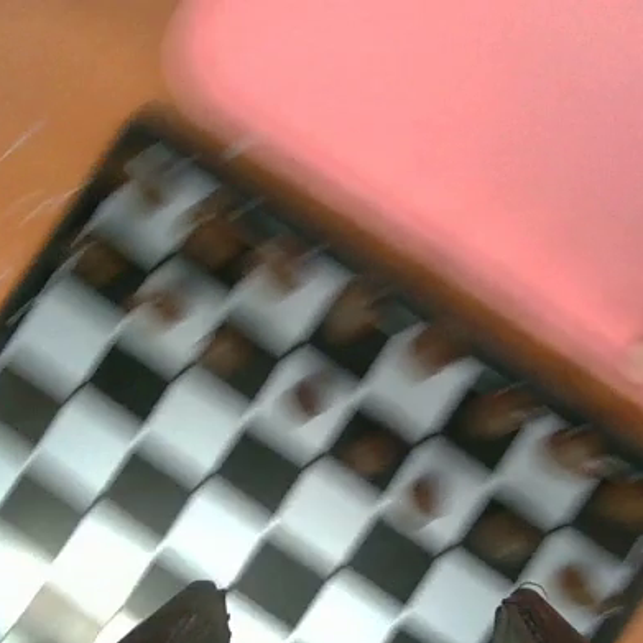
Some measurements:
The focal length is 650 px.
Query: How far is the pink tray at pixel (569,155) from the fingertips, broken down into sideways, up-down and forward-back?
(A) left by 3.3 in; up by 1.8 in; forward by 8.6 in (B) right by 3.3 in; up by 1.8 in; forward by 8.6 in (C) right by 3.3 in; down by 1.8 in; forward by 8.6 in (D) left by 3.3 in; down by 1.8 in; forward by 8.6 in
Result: B
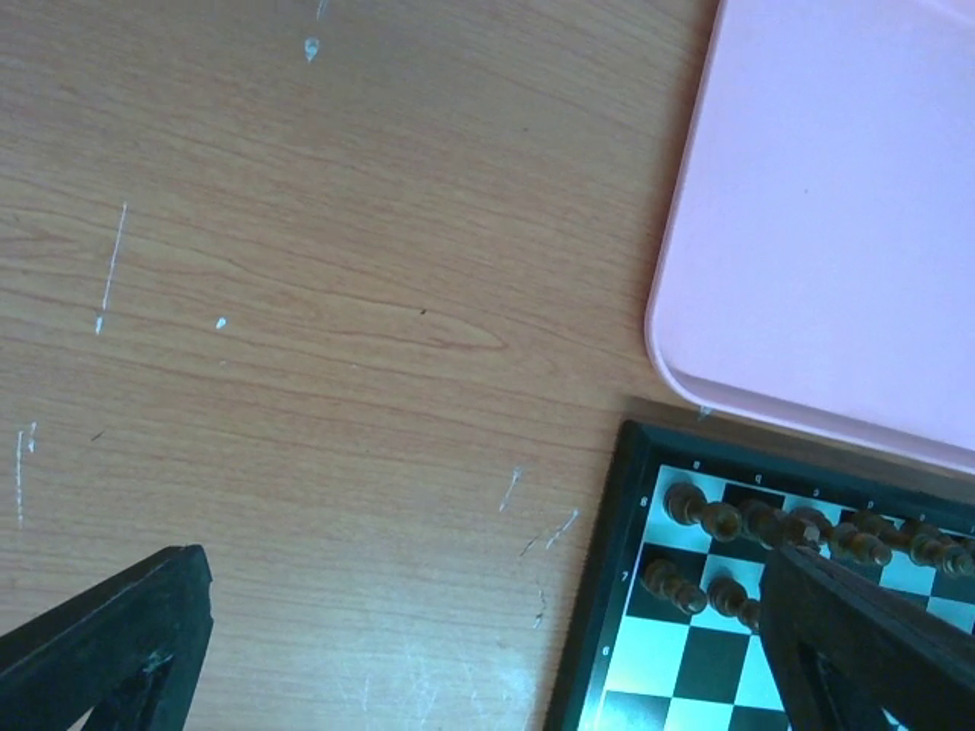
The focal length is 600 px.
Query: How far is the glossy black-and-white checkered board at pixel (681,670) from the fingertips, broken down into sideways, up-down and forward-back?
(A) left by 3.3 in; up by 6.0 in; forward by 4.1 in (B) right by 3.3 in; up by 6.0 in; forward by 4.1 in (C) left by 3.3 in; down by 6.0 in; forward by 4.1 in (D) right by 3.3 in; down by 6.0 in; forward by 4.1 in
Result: D
